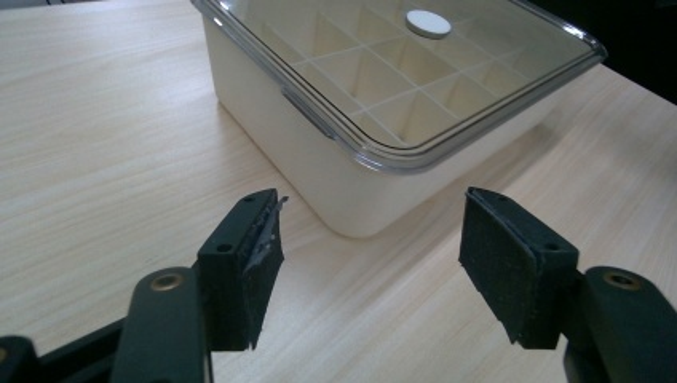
front-most of pixel (308, 98), pixel (513, 123) - pixel (308, 98)
est. distance the box wall near (320, 160) to pixel (489, 267) - 12.0 cm
spatial distance pixel (237, 50) to pixel (308, 98) - 7.4 cm
closer to viewer the box wall near (320, 160) vs pixel (489, 267) - pixel (489, 267)
